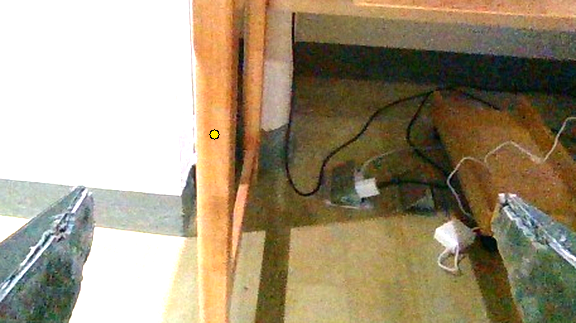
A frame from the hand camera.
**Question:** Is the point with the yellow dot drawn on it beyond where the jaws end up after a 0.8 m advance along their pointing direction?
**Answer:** No.

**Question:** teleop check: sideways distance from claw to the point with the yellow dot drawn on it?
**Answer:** 0.043 m left.

